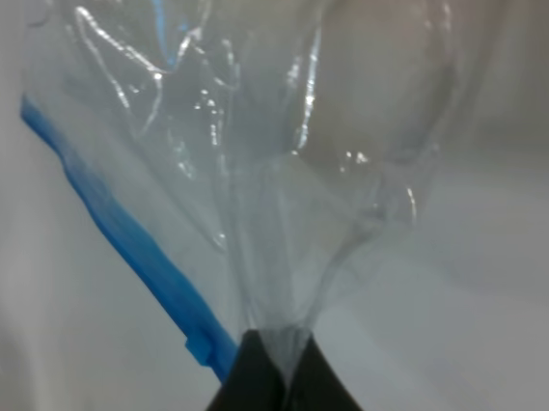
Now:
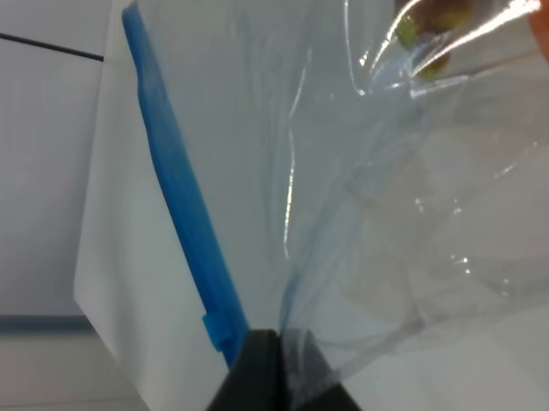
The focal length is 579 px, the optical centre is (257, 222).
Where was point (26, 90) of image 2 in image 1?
out of view
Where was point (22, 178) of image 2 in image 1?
out of view
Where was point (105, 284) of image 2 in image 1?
out of view
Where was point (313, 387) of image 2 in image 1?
on the gripper
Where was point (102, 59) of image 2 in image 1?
out of view
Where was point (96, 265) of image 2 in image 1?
out of view
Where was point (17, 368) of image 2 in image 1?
out of view
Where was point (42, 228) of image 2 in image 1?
out of view
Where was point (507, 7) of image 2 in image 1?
out of view
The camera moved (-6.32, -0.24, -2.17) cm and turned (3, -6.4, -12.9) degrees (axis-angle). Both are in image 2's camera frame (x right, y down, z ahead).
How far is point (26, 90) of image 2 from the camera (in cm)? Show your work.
Match in image 1: out of view, so can't triangulate
Depth ≈ 73.2 cm
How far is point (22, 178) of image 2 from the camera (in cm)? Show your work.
Match in image 1: out of view, so can't triangulate
Depth ≈ 75.3 cm
